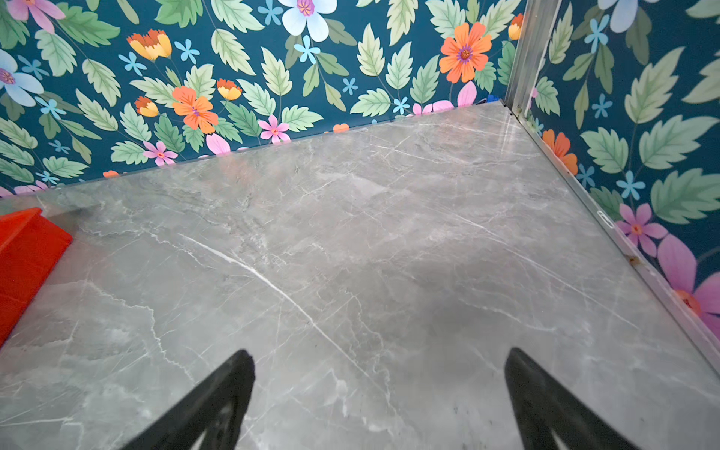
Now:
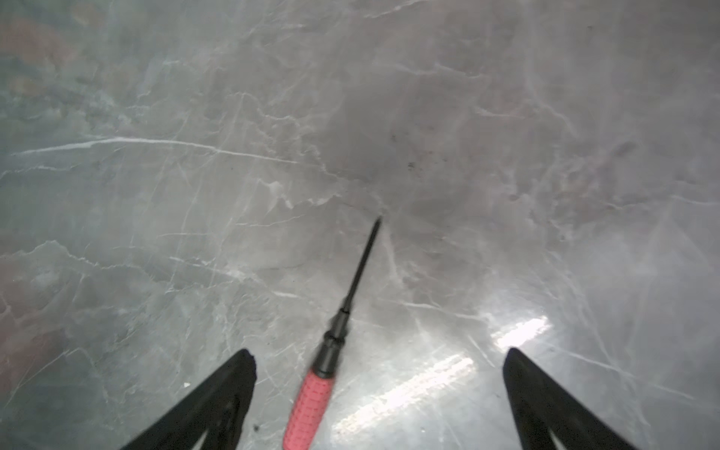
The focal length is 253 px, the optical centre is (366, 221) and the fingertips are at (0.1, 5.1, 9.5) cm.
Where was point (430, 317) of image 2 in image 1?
out of view
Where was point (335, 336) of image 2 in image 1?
out of view
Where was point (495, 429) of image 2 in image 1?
out of view
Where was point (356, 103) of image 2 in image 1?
[434, 358]
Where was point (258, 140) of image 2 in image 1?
[346, 337]
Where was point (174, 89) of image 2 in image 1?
[310, 263]
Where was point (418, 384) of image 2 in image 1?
out of view
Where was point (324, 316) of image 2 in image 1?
out of view
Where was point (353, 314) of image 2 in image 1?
out of view
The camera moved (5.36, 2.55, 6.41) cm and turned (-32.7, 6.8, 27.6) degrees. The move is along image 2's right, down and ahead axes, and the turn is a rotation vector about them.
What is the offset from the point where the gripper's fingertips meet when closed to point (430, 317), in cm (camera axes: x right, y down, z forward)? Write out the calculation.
Match in image 1: out of view, so can't triangulate
Depth by eye ≈ 16.9 cm
Right of the camera ≈ 4.3 cm
Down from the camera ≈ 6.0 cm
From the fingertips = (right, down, depth) - fingertips = (4.3, 6.0, 16.9) - (0.1, 5.1, 9.5) = (4.2, 0.9, 7.4) cm
Between the fingers? no
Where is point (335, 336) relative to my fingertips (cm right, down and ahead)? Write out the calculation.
Match in image 1: out of view, so can't triangulate
Depth by eye ≈ 17.6 cm
Right of the camera ≈ -2.2 cm
Down from the camera ≈ 7.5 cm
From the fingertips = (right, down, depth) - fingertips = (-2.2, 7.5, 17.6) - (0.1, 5.1, 9.5) = (-2.3, 2.4, 8.1) cm
Between the fingers? no
